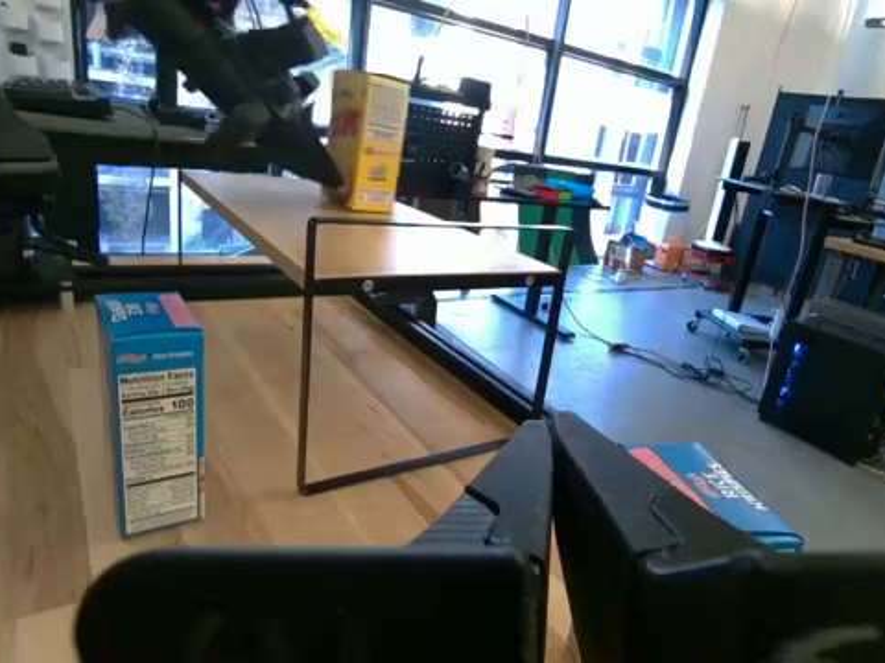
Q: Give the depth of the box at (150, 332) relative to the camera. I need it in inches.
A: 11.9 in.
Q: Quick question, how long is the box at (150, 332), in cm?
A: 13.1 cm.
